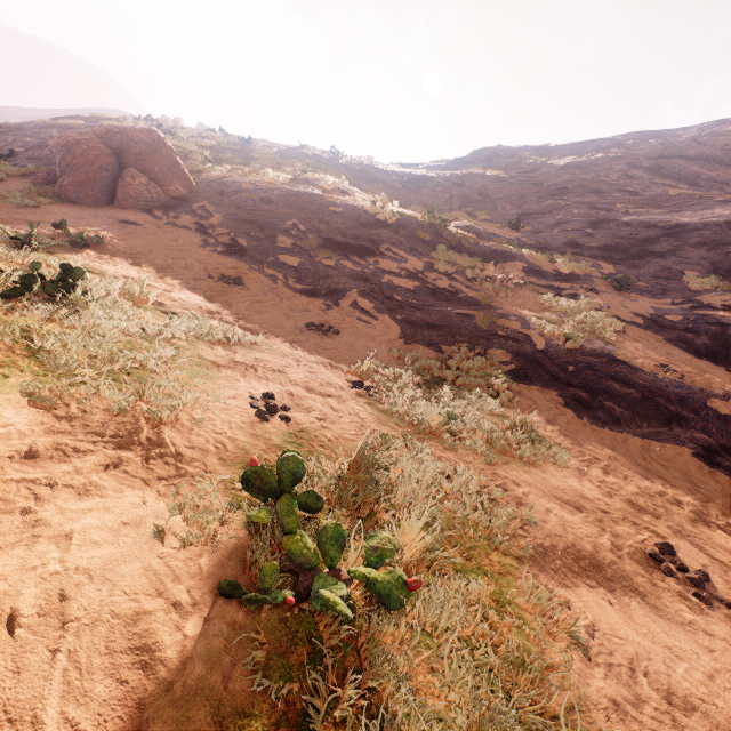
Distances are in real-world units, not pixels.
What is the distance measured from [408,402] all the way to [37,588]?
3535 mm

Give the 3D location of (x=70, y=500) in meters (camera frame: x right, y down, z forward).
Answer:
(-1.46, 0.67, 1.81)

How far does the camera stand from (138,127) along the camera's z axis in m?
11.6

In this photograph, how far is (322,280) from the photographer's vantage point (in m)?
9.09

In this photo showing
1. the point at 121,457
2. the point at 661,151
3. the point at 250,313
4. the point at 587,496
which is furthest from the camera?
the point at 661,151

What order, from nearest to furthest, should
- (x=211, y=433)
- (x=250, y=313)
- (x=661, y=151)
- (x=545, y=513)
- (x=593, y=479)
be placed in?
(x=211, y=433) < (x=545, y=513) < (x=593, y=479) < (x=250, y=313) < (x=661, y=151)

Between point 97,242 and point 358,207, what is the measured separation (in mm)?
7717

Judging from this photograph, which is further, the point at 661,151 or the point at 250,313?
the point at 661,151

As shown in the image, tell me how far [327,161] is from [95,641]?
79.8ft

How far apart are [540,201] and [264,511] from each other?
2314 centimetres

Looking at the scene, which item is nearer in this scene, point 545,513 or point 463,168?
point 545,513

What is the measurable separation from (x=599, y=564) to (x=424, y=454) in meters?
1.53

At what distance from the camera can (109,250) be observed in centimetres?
760

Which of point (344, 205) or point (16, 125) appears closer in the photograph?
point (344, 205)

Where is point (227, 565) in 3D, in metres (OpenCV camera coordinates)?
(-0.66, 0.96, 1.75)

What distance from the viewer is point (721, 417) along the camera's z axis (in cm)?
593

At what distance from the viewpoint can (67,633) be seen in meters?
1.28

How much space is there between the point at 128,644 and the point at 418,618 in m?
1.16

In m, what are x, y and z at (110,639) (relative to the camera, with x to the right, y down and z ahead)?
(-0.93, 0.99, 1.33)

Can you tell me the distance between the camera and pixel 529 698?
161 cm

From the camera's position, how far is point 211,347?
15.0 feet

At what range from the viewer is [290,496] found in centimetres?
182

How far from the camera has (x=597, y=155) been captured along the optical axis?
2581cm
